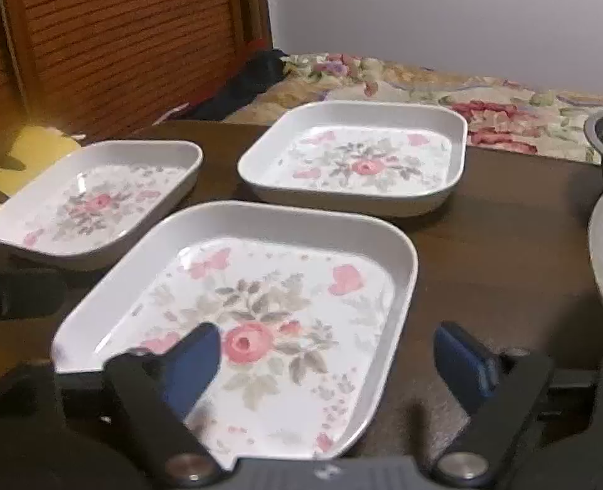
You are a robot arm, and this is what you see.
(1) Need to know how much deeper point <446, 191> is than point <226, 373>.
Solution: 2.8 in.
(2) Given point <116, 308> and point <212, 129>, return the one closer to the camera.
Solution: Point <116, 308>.
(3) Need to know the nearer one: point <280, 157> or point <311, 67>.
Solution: Point <280, 157>.
